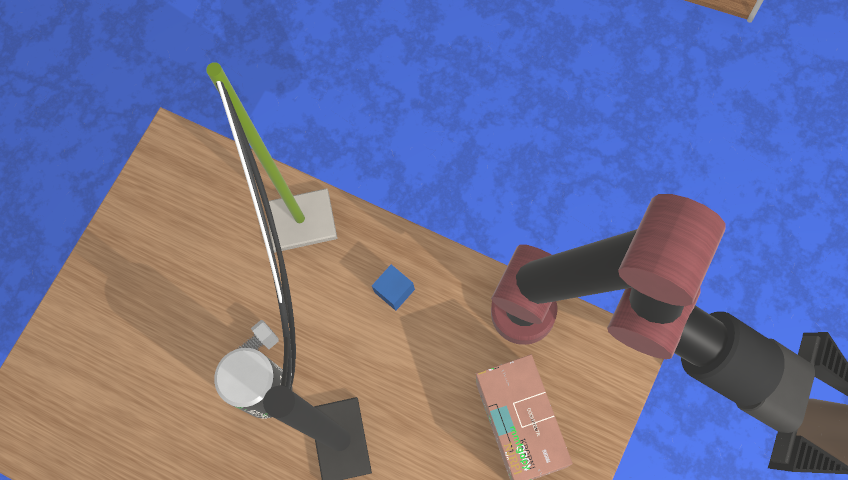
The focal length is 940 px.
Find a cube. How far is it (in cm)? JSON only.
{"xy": [393, 287], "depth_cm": 114.8}
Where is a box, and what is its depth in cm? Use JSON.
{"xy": [522, 419], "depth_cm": 105.3}
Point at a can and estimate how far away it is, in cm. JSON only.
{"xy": [247, 380], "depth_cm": 103.8}
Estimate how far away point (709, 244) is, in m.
0.709
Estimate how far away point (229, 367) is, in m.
1.043
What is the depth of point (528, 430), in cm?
104.9
